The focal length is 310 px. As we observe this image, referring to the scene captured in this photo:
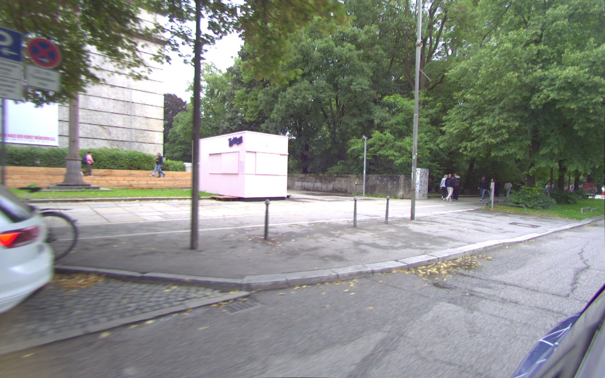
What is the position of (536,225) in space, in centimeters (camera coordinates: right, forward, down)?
(827, 1087, 134)

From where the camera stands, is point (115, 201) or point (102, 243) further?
point (115, 201)

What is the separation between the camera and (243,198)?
1446cm

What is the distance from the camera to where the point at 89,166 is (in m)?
19.4

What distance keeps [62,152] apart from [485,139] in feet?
81.9

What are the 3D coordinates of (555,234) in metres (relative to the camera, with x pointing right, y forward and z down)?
(7.76, 9.46, 1.42)

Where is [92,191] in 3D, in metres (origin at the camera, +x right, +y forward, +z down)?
(-10.05, 15.29, 0.28)

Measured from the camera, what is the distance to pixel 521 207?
15988 millimetres

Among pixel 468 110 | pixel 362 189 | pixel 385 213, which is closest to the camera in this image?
pixel 385 213

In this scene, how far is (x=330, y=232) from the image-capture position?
7.80 metres

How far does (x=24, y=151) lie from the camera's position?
1835 centimetres

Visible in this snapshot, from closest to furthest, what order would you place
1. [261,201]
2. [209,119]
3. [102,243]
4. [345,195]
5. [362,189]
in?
[102,243]
[261,201]
[345,195]
[362,189]
[209,119]

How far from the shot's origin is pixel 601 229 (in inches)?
429

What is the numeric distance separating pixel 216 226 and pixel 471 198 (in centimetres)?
2106

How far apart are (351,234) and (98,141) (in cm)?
2534

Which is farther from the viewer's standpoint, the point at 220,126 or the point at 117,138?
the point at 220,126

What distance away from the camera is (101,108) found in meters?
25.5

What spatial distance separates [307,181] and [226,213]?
55.3ft

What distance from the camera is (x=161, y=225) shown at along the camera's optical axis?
766cm

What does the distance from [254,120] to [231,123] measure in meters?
3.84

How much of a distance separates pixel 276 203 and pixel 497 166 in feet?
95.1

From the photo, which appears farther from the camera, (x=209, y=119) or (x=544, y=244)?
(x=209, y=119)

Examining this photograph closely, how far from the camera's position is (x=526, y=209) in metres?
15.4
